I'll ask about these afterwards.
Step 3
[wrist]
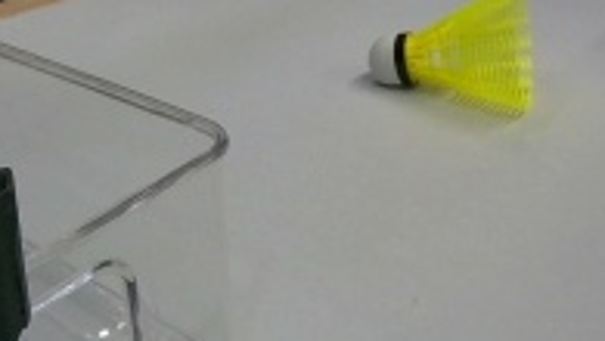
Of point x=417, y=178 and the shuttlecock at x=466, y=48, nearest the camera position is point x=417, y=178.
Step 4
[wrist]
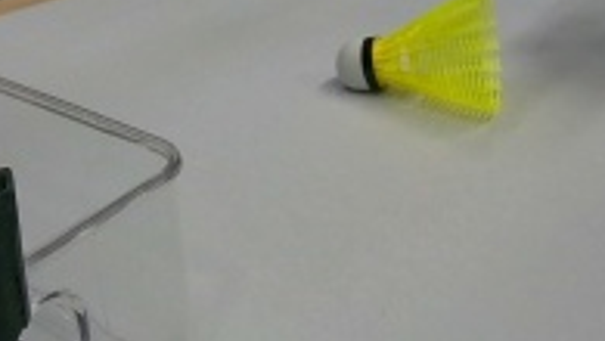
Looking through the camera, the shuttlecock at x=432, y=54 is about 32.7 centimeters away.
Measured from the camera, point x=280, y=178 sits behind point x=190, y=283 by 5.7 centimeters.
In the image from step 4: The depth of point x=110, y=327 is 13.7 centimeters.
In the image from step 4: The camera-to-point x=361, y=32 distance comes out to 42.9 centimeters.
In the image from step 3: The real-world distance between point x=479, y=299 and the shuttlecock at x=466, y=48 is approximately 14.9 centimeters.
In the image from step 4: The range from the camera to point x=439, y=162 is 29.6 centimeters.
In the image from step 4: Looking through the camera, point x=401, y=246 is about 24.5 centimeters away.
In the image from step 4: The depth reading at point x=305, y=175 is 28.4 centimeters.
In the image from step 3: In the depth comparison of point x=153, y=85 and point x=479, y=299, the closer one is point x=479, y=299.
